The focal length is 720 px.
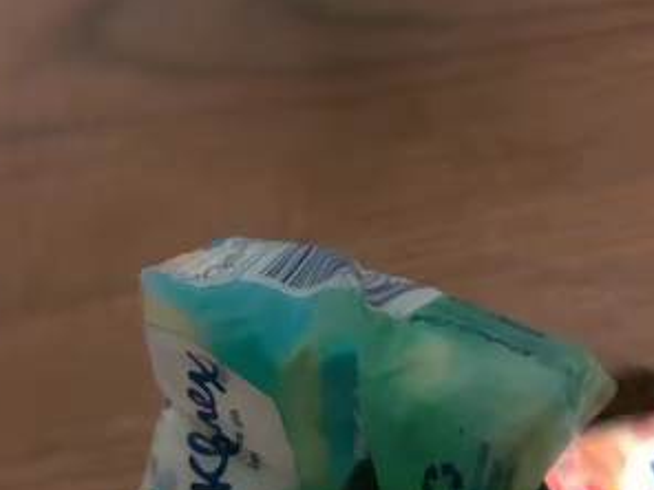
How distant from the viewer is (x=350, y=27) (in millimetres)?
297

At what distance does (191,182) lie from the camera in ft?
0.985

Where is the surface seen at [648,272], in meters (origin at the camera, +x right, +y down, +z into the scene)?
(0.125, 0.011, 0.264)

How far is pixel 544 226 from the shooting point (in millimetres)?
273

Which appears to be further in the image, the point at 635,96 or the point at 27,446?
the point at 27,446

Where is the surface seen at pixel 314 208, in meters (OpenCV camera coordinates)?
(-0.004, -0.014, 0.290)

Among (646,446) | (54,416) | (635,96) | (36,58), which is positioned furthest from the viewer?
(36,58)

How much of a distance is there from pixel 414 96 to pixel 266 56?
64 millimetres

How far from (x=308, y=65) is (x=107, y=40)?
0.086 metres

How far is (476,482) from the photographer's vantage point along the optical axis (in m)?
0.076

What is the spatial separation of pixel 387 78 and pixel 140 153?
0.345ft

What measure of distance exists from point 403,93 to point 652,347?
0.461 ft

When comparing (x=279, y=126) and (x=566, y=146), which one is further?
(x=279, y=126)

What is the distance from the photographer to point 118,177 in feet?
1.003

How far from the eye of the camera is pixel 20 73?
1.047 ft

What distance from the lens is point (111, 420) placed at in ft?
0.961

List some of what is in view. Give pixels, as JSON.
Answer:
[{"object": "green Kleenex tissue pack", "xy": [314, 411]}, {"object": "barcode", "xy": [306, 263]}]

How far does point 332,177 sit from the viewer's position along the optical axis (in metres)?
0.290
